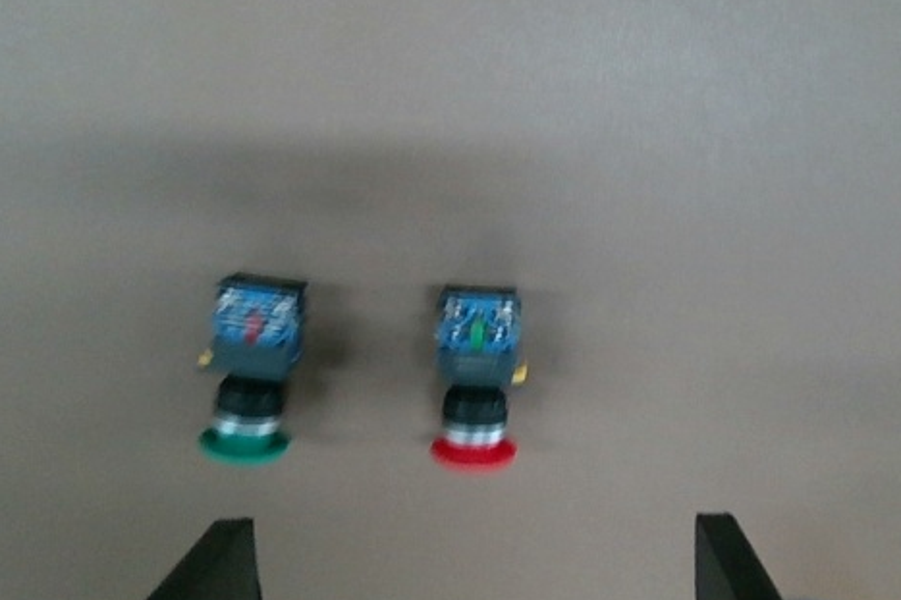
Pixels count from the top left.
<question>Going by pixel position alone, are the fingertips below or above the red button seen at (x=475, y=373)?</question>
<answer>The fingertips appear below the red button seen at (x=475, y=373) in the camera image.</answer>
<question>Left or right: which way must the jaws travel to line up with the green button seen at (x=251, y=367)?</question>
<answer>left</answer>
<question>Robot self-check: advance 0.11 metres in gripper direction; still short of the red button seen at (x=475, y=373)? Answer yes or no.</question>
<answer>yes</answer>
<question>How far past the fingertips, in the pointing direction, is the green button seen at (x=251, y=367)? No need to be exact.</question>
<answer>That'd be 0.16 metres.</answer>
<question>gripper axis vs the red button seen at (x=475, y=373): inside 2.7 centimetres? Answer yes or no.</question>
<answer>yes</answer>
